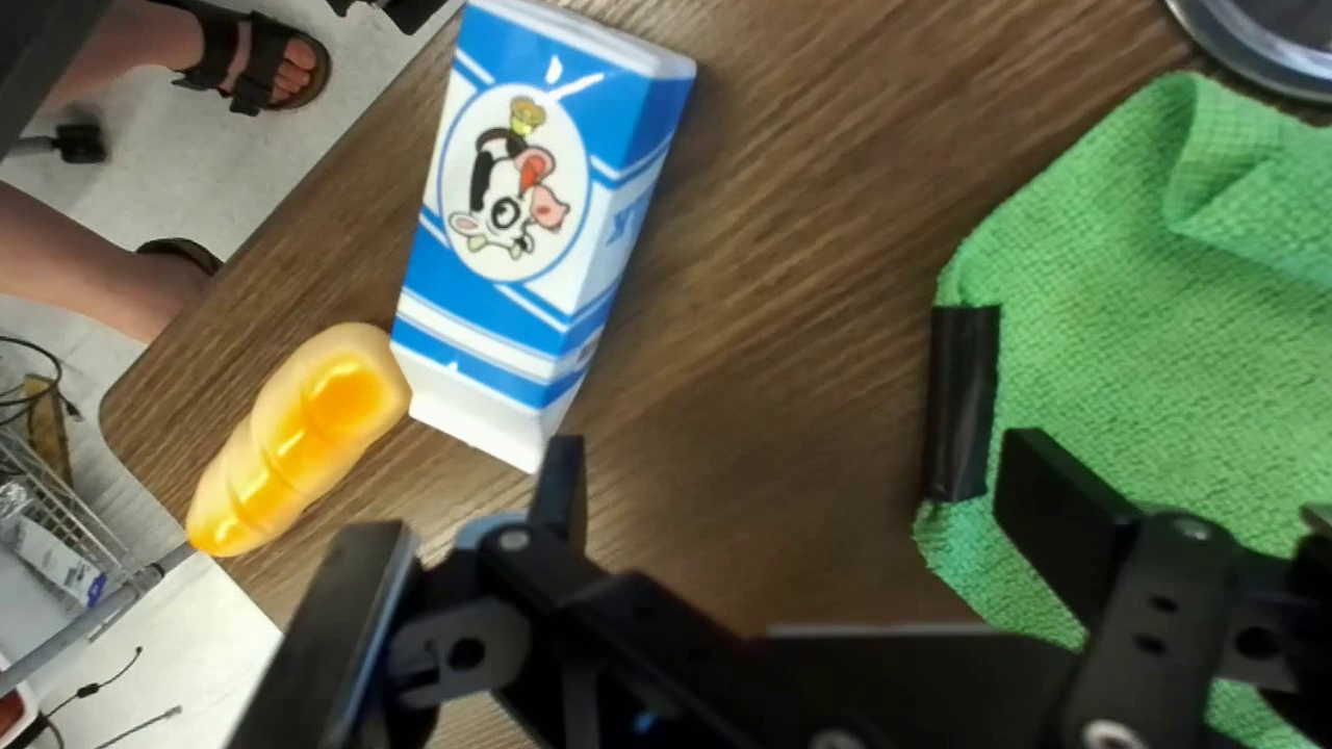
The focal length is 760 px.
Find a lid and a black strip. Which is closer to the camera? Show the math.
Lid: at (1264, 37), depth ≈ 15.3 cm
Black strip: at (964, 326), depth ≈ 17.6 cm
Comparison: 15.3 < 17.6
Closer to the camera: lid
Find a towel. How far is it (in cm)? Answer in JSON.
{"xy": [1149, 261], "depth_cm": 17.2}
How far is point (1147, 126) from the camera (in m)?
0.161
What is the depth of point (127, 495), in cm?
128.4
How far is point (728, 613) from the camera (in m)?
0.233
